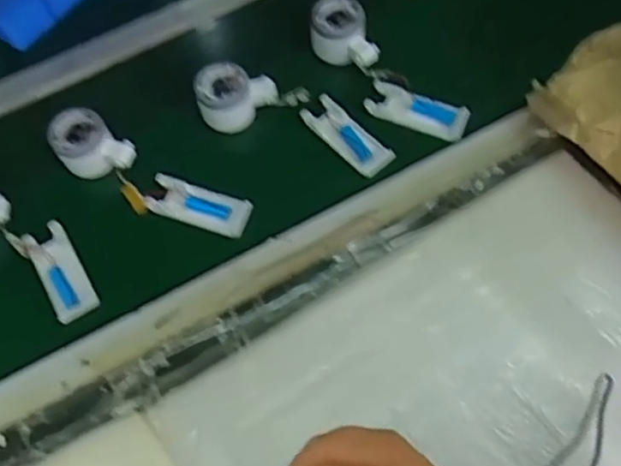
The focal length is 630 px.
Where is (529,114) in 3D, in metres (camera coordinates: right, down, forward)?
(0.227, -0.123, 0.665)

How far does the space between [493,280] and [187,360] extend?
30.6 centimetres

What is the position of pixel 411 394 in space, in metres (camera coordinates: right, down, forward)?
(0.091, 0.146, 0.582)

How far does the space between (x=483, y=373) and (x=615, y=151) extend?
232 millimetres

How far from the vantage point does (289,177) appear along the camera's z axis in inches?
28.74

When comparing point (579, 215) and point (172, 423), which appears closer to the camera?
point (172, 423)

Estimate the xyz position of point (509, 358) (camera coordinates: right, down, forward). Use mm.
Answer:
(183, 116, 595)

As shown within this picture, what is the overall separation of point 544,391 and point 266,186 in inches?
14.54

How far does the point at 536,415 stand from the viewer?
1.842ft

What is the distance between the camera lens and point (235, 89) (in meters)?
0.668

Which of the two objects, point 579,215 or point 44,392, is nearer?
point 44,392

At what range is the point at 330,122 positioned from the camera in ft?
2.252

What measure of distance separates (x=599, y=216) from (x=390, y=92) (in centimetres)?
24.8

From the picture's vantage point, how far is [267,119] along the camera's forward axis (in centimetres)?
71.7

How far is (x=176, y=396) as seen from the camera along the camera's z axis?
1.878 ft

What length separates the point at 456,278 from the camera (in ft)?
2.057

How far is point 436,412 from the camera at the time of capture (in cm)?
57.4

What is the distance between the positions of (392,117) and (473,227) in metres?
0.151

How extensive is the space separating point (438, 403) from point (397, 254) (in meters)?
0.146

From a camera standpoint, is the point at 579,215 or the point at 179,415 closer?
the point at 179,415

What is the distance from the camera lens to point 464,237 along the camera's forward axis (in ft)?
2.110
